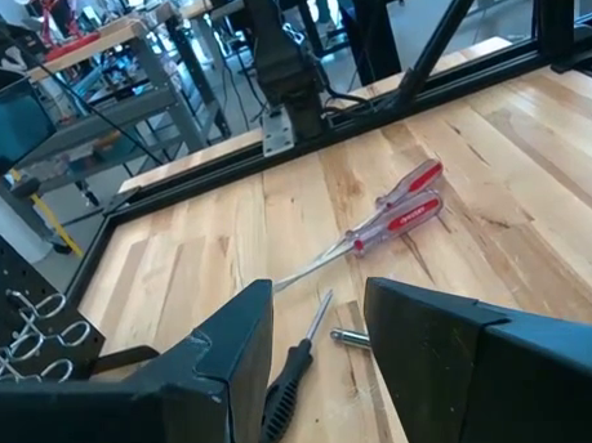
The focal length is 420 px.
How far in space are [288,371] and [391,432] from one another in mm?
88

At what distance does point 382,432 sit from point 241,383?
0.26 meters

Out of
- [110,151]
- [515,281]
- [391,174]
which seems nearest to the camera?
[515,281]

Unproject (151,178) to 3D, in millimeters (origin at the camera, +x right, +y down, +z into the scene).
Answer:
(-280, -83, 803)

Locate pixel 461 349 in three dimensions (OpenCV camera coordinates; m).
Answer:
(0.026, 0.020, 0.066)

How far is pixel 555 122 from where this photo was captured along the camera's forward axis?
0.49 metres

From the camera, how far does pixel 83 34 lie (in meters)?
2.01

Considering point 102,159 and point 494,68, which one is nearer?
point 494,68

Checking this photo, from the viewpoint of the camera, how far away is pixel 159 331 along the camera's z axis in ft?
1.49

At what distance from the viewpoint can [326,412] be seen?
31.1 cm

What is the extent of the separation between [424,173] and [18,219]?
2.85 metres

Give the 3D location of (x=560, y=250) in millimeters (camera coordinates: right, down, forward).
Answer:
(220, 24, 349)

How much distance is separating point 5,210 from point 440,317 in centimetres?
308.5

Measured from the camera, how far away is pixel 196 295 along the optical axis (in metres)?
0.48

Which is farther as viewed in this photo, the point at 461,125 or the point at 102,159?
the point at 102,159

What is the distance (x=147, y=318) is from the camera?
47.8 centimetres

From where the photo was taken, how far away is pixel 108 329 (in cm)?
48.9

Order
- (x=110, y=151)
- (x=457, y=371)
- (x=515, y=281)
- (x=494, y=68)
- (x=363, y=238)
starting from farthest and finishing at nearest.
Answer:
(x=110, y=151) → (x=494, y=68) → (x=363, y=238) → (x=515, y=281) → (x=457, y=371)

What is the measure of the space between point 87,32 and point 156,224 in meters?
1.83

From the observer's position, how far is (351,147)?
0.62 m

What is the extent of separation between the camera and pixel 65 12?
195.6 centimetres

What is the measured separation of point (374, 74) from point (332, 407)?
100.3 cm

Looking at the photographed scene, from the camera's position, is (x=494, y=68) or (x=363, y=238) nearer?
(x=363, y=238)
